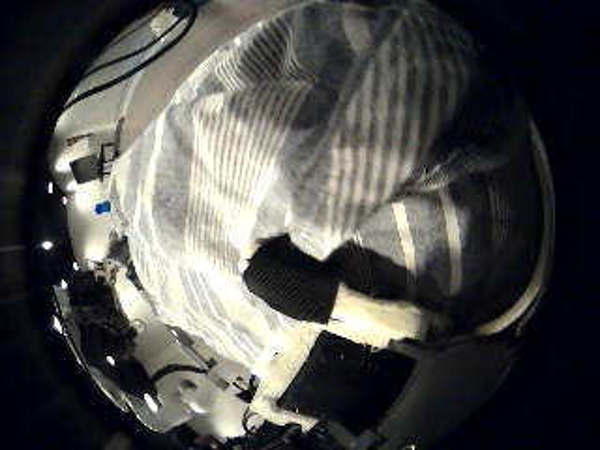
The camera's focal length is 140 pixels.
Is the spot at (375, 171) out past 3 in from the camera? No
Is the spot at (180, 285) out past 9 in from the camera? No
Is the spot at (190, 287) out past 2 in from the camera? Yes
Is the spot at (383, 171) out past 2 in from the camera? No
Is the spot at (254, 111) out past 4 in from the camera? No
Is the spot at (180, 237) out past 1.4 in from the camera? Yes
